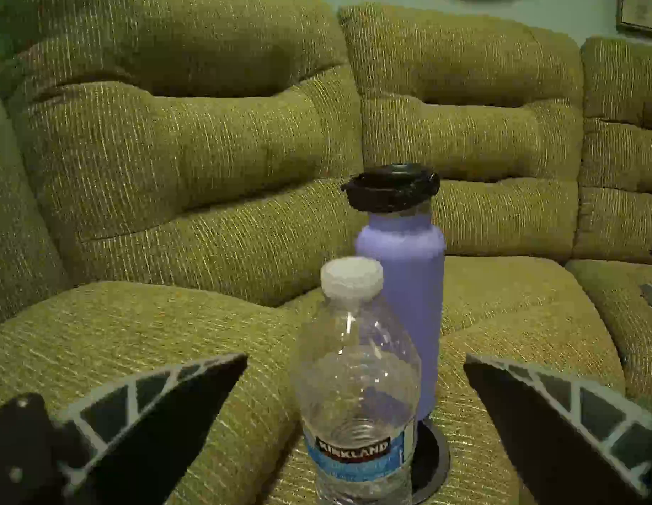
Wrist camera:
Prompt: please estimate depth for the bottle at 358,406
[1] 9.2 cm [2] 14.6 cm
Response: [2] 14.6 cm

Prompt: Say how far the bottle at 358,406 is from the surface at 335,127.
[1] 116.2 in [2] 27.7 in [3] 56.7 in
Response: [2] 27.7 in

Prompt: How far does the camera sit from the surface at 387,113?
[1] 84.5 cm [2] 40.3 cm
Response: [1] 84.5 cm

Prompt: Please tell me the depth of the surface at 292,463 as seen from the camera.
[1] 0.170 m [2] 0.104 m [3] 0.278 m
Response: [3] 0.278 m

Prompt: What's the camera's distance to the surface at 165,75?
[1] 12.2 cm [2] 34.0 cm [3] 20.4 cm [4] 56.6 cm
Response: [4] 56.6 cm

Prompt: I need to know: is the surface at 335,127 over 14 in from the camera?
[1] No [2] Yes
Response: [2] Yes

